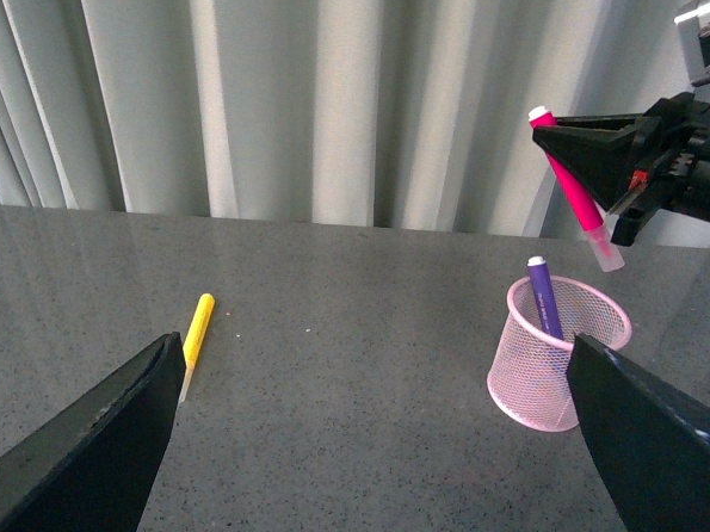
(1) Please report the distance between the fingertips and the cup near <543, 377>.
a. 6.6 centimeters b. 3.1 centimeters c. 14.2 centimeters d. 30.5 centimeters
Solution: d
